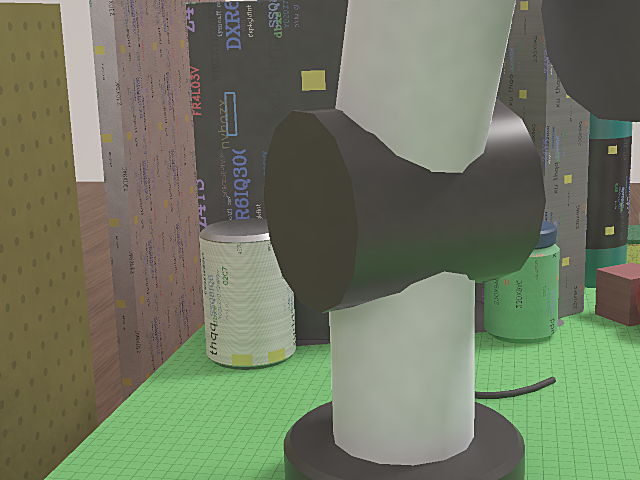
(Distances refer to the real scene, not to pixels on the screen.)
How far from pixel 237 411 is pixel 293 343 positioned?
11.3cm

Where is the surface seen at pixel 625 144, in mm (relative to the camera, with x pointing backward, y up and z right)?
(-937, 94, 300)

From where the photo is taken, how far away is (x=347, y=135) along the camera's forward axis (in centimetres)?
46.7

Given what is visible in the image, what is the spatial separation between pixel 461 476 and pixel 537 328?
31.6 cm

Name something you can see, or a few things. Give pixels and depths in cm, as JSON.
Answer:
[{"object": "cube", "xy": [618, 293], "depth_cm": 84.7}, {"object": "jar", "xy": [526, 296], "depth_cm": 79.0}]

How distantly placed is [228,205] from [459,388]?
1.142 ft

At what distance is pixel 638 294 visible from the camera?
814 millimetres

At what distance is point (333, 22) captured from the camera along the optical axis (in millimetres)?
767

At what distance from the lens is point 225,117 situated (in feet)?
2.62

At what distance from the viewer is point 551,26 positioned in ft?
1.56

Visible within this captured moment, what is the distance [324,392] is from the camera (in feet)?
2.35

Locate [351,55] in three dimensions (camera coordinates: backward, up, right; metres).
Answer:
(-0.471, 0.091, 0.016)

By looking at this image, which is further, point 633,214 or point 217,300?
point 633,214

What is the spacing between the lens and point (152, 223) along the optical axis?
6.629ft

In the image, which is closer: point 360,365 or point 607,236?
point 360,365

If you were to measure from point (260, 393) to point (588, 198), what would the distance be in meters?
0.41

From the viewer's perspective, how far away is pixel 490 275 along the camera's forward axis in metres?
0.52

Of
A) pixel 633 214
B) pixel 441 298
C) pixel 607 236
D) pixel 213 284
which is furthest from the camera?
pixel 633 214
